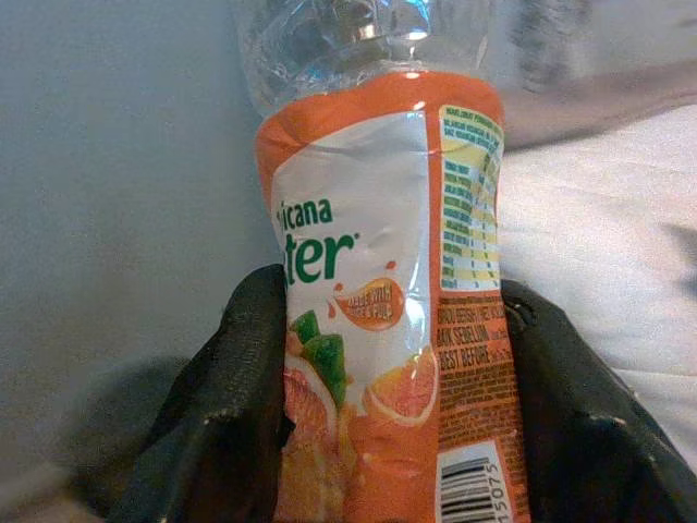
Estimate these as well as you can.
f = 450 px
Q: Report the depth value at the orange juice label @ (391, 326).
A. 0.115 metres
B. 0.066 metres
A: B.
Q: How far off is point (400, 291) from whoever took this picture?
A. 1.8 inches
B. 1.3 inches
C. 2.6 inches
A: C.
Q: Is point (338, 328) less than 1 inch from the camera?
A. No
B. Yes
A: A.
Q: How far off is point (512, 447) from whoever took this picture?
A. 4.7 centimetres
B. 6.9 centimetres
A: B.
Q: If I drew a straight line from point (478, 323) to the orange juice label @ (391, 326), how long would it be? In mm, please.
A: 16 millimetres
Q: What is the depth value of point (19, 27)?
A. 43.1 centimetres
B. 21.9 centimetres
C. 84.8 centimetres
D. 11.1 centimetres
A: A.
